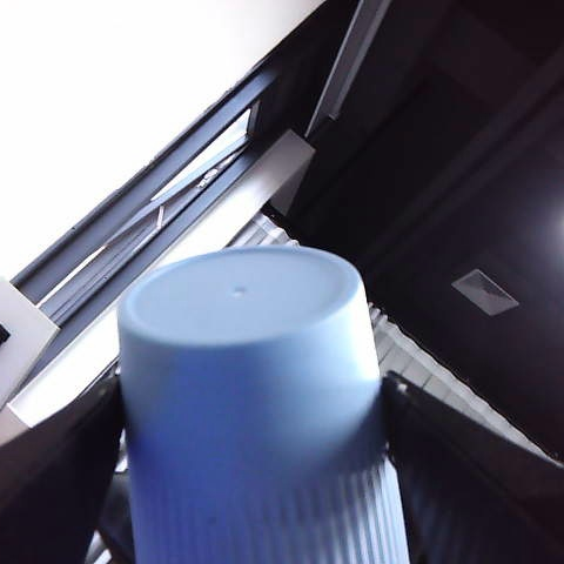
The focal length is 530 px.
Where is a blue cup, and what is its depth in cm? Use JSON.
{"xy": [250, 378], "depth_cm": 9.9}
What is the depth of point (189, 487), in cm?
10.5
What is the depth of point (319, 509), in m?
0.105
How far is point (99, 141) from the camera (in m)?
1.432
